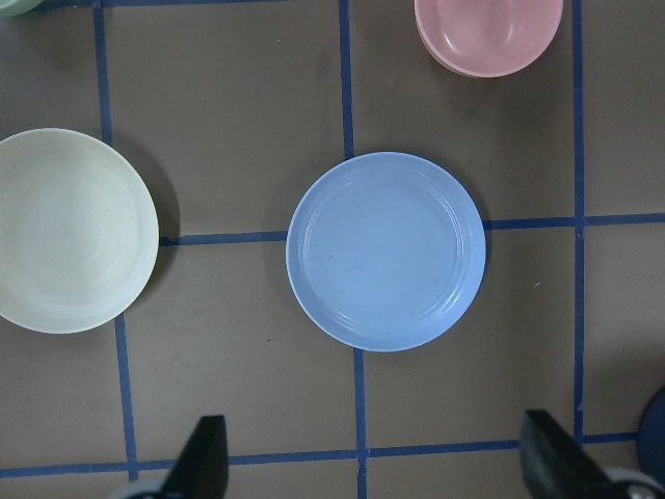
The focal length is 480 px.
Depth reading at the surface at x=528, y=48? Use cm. 45.9 cm
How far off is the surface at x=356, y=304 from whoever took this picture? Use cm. 50.4 cm
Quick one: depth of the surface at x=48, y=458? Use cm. 51.5 cm
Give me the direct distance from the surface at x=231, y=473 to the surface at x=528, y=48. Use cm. 52.9 cm
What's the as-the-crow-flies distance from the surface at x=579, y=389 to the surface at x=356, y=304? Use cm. 26.2 cm
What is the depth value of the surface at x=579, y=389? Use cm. 52.4 cm
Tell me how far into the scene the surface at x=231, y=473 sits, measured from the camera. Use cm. 52.2 cm
